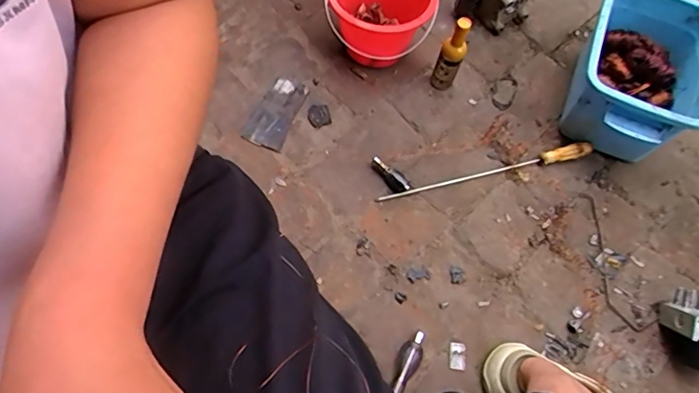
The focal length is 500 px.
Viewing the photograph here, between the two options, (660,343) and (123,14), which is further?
(660,343)

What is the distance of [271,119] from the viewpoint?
88.3 cm

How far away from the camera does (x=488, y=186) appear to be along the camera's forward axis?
842 mm

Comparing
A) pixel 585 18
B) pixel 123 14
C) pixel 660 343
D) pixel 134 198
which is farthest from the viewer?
pixel 585 18

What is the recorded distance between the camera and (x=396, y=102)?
0.921 m

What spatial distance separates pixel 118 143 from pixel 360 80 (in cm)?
75.7

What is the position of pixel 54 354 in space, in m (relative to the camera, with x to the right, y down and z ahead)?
(-0.100, 0.054, 0.172)

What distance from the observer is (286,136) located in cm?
86.1

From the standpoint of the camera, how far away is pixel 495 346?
0.715 meters

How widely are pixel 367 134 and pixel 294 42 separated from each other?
254mm

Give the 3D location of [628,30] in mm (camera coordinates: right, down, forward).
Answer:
(485, -288, 860)

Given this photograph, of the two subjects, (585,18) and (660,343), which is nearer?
(660,343)

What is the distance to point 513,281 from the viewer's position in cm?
76.4

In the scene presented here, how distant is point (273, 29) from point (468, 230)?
1.817ft

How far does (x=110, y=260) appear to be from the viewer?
204 mm

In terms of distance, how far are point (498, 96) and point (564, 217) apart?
0.265 metres

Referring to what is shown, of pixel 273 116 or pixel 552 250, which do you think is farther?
pixel 273 116

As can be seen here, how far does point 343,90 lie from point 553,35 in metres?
0.456

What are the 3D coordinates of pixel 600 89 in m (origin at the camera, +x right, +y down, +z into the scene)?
(0.376, -0.160, 0.742)

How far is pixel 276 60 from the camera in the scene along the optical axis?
955 mm

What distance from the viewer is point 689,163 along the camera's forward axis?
2.733 feet

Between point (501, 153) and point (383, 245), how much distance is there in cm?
27.0

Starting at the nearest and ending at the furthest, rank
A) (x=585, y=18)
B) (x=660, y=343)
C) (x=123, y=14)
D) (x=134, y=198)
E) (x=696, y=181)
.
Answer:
1. (x=134, y=198)
2. (x=123, y=14)
3. (x=660, y=343)
4. (x=696, y=181)
5. (x=585, y=18)
